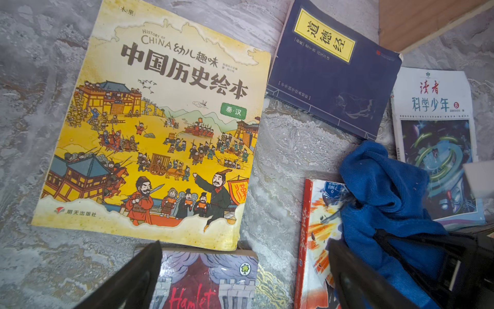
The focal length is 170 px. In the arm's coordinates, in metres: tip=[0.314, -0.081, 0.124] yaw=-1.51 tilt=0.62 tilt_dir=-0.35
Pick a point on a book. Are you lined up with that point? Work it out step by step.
Book: pixel (148, 174)
Spot straight below the gripper: (220, 210)
Error right in the picture ≈ -0.075 m
Error up in the picture ≈ 0.037 m
Picture right, in the arm's axes = (cos(yaw), sin(yaw)) = (cos(-1.51), sin(-1.51)) = (0.061, -0.998)
Picture up, in the arm's axes = (-sin(yaw), cos(yaw)) = (0.998, 0.061)
Move = error right × picture right + error up × picture up = -0.075 × (0.061, -0.998) + 0.037 × (0.998, 0.061) = (0.032, 0.077) m
Target = tip + move = (0.314, -0.081) + (0.032, 0.077) = (0.346, -0.004) m
Length of the move = √(0.032² + 0.077²) = 0.083 m
Lined up (within 0.02 m)? 0.083 ≥ 0.02, so no
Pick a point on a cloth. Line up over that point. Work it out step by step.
Cloth: pixel (386, 183)
Spot straight below the gripper: (220, 210)
Error right in the picture ≈ 0.202 m
Error up in the picture ≈ 0.023 m
Picture right, in the arm's axes = (cos(yaw), sin(yaw)) = (cos(-1.51), sin(-1.51)) = (0.061, -0.998)
Picture up, in the arm's axes = (-sin(yaw), cos(yaw)) = (0.998, 0.061)
Move = error right × picture right + error up × picture up = 0.202 × (0.061, -0.998) + 0.023 × (0.998, 0.061) = (0.035, -0.200) m
Target = tip + move = (0.314, -0.081) + (0.035, -0.200) = (0.349, -0.281) m
Length of the move = √(0.035² + (-0.200)²) = 0.203 m
Already lined up (within 0.02 m)? 0.203 ≥ 0.02, so no
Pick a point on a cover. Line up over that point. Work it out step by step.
Cover: pixel (431, 98)
Spot straight below the gripper: (220, 210)
Error right in the picture ≈ 0.369 m
Error up in the picture ≈ 0.155 m
Picture right, in the arm's axes = (cos(yaw), sin(yaw)) = (cos(-1.51), sin(-1.51)) = (0.061, -0.998)
Picture up, in the arm's axes = (-sin(yaw), cos(yaw)) = (0.998, 0.061)
Move = error right × picture right + error up × picture up = 0.369 × (0.061, -0.998) + 0.155 × (0.998, 0.061) = (0.177, -0.359) m
Target = tip + move = (0.314, -0.081) + (0.177, -0.359) = (0.491, -0.440) m
Length of the move = √(0.177² + (-0.359)²) = 0.400 m
Already lined up (within 0.02 m)? 0.400 ≥ 0.02, so no
